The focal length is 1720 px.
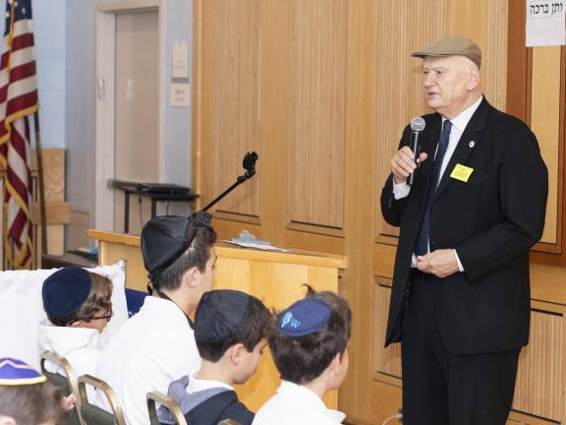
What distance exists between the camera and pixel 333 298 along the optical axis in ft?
13.0

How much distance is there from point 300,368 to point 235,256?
2423mm

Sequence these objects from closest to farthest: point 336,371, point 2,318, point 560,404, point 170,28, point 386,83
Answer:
point 336,371 < point 2,318 < point 560,404 < point 386,83 < point 170,28

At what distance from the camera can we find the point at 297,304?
3.79 meters

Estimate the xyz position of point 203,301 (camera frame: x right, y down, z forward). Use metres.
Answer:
(-0.20, 0.22, 4.29)

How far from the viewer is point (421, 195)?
19.9ft

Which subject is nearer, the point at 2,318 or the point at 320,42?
the point at 2,318

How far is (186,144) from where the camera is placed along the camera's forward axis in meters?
11.1

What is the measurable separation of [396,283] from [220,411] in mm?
2174

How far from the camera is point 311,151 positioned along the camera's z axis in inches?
358

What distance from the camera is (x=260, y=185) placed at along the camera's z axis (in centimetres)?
977

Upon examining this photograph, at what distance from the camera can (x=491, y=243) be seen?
566 cm

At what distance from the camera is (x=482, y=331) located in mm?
5775

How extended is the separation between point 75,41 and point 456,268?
28.3 ft

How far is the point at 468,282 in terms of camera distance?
5.83m

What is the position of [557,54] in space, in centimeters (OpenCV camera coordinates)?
(106, -61, 663)

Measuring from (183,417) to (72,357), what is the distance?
4.59 feet

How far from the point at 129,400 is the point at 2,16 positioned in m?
9.74

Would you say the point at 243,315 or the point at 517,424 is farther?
the point at 517,424

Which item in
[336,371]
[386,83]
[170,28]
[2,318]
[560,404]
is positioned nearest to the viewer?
[336,371]

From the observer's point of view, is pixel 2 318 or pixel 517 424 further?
pixel 517 424

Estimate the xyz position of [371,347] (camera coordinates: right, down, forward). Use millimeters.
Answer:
(438, 665, 8452)

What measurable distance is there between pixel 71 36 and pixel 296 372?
10.7 meters
